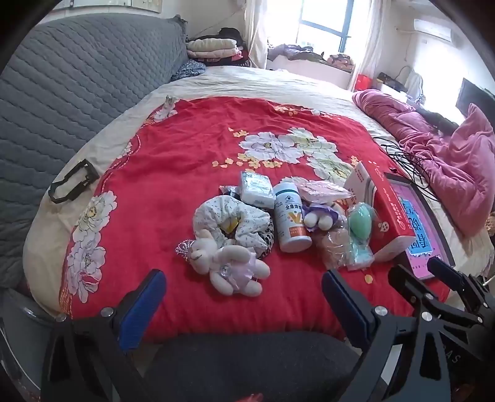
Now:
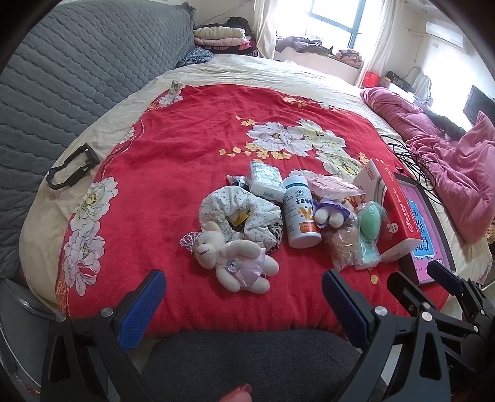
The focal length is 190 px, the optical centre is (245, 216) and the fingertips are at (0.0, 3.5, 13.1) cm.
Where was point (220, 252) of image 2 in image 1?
[213, 258]
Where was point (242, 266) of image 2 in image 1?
[233, 270]
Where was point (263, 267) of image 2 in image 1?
[254, 270]
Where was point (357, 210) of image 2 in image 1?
[347, 212]
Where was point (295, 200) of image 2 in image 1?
[285, 206]
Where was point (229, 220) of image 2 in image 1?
[221, 228]
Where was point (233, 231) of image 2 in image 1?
[225, 238]
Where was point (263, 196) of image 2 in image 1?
[254, 203]
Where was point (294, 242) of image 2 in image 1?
[285, 246]
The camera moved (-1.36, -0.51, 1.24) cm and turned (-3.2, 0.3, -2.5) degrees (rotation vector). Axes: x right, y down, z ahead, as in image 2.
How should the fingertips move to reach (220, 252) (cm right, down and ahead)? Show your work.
Match in image 1: (213, 258)
Lens distortion: small
Without the rotation = (213, 258) rotated by (3.2, -0.3, 2.5) degrees = (211, 246)
Disparity in x = 211 - 220 = -9 px, too small to triangulate
Depth: about 21.5 cm
Right of the camera = (x - centre x) * depth / focal length = (220 - 245) * 21.5 / 190 = -2.8 cm
Down from the camera = (y - centre y) * depth / focal length = (252 - 216) * 21.5 / 190 = 4.1 cm
From the fingertips = (right, down, depth) - fingertips = (-2.8, 4.1, 21.5) - (0.0, 3.5, 13.1) = (-2.8, 0.6, 8.4) cm
Would the fingertips close on that exact spot? no
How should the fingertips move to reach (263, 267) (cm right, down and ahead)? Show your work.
Match in image 1: (254, 270)
Lens distortion: small
Without the rotation = (254, 270) rotated by (3.2, -0.3, 2.5) degrees = (251, 259)
Disparity in x = 251 - 263 = -12 px
Pixels from centre = 251 - 245 = 6 px
Depth = (focal length * move right - pixels from centre * move ahead) / disparity = (190 * (-1.36) - 6 * 1.24) / (-12) = (-258.4 - 7.44) / (-12) = -265.84 / (-12) = 22.2 cm
Right of the camera: about 2.1 cm
Down from the camera: about 6.1 cm
From the fingertips = (right, down, depth) - fingertips = (2.1, 6.1, 22.2) - (0.0, 3.5, 13.1) = (2.1, 2.6, 9.1) cm
Would the fingertips close on that exact spot? no
